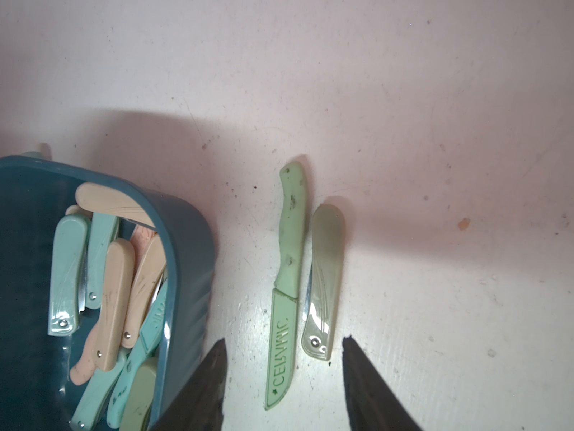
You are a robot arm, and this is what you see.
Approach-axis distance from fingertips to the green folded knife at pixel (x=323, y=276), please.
~6.7 cm

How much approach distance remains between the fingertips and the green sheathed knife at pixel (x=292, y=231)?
~8.2 cm

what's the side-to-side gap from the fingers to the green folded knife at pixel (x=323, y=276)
right by 2.1 cm

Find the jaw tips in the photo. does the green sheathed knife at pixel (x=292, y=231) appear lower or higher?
higher

